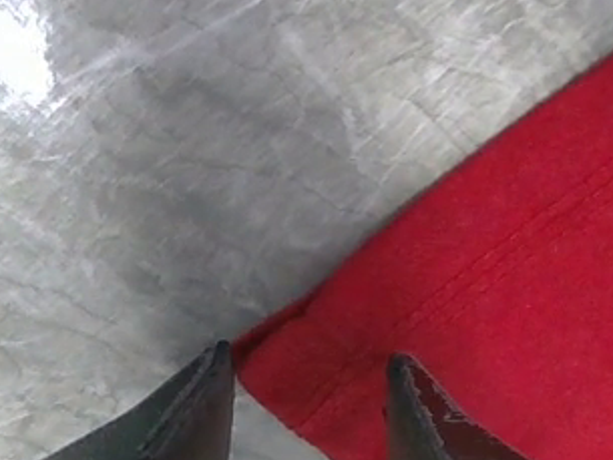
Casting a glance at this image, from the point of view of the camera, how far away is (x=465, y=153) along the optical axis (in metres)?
0.142

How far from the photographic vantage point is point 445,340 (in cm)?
15.6

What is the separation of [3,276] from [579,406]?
121 mm

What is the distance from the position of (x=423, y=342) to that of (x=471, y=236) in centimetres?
2.4

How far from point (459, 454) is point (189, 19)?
0.078m

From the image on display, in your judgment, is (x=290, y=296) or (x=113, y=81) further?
(x=290, y=296)

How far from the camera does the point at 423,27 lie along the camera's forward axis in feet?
0.430

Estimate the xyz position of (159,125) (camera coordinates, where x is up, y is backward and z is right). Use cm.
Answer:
(1.7, -13.2, -2.4)

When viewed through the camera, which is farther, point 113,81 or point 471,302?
point 471,302

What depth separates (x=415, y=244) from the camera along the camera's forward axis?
14.6 centimetres

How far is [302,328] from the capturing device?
15.0 centimetres

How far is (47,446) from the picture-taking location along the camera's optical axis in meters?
0.155

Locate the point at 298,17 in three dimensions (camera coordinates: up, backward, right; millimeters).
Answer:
(34, -128, -1)

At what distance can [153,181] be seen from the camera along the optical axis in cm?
13.6

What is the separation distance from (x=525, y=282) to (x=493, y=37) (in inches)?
1.91

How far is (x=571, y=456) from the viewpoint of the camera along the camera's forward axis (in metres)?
0.173

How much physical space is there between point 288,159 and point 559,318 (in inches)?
2.59

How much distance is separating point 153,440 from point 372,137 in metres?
0.066

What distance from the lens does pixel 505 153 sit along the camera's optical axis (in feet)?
0.465

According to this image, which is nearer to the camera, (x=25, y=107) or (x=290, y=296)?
(x=25, y=107)

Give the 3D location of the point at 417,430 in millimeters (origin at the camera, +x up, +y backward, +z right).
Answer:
(-27, -102, 15)
